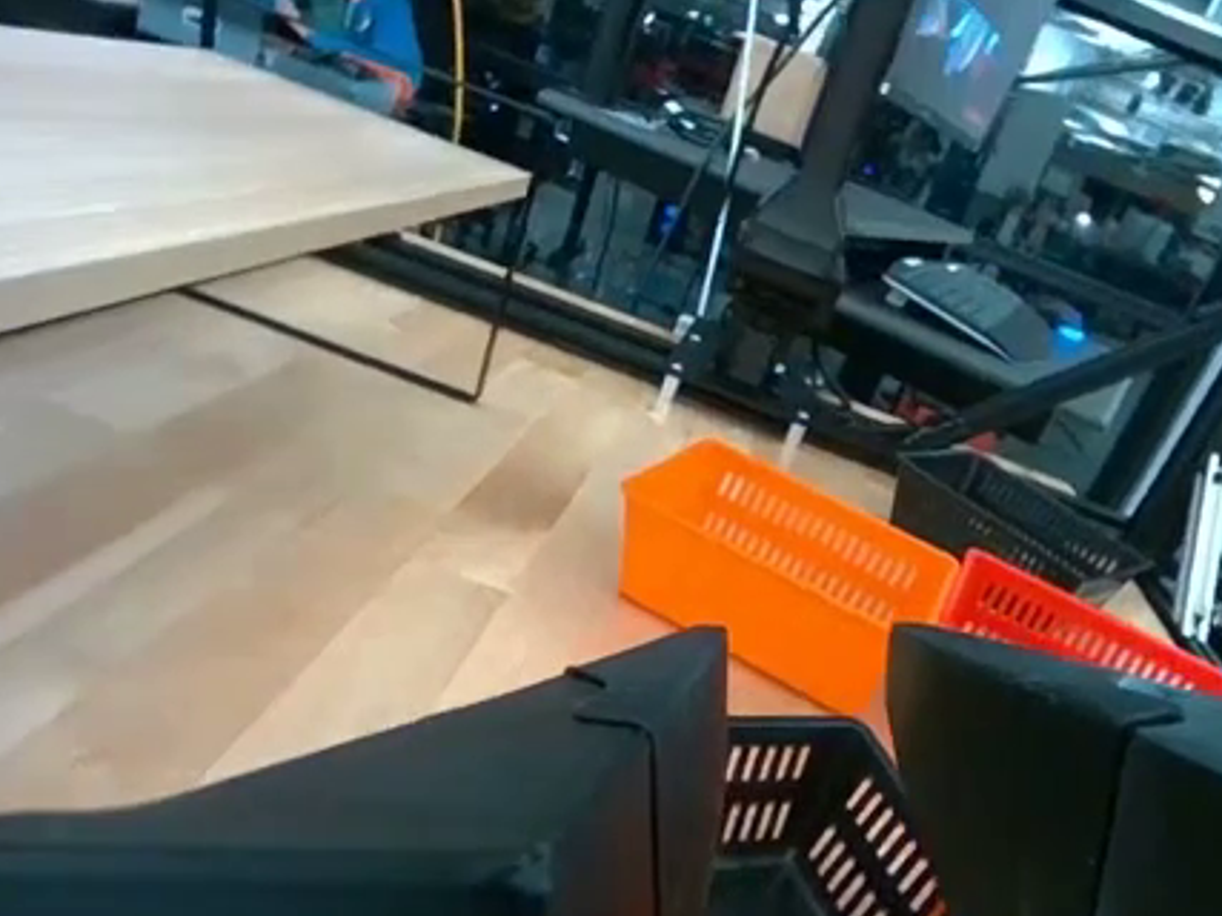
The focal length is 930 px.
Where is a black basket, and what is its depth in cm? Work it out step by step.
Pixel: (1043, 530)
Edges: (899, 472), (1122, 583)
Apparent size = √((1122 − 899)² + (583 − 472)²) = 249 px
Actual size ≈ 16.0 cm
Depth = focal length × actual size ÷ apparent size = 930 × 16.0 ÷ 249 = 59.8 cm
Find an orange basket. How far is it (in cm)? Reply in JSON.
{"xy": [776, 591], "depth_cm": 41.9}
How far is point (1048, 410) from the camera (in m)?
0.790
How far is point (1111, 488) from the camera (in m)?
0.897
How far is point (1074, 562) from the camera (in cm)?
63.0
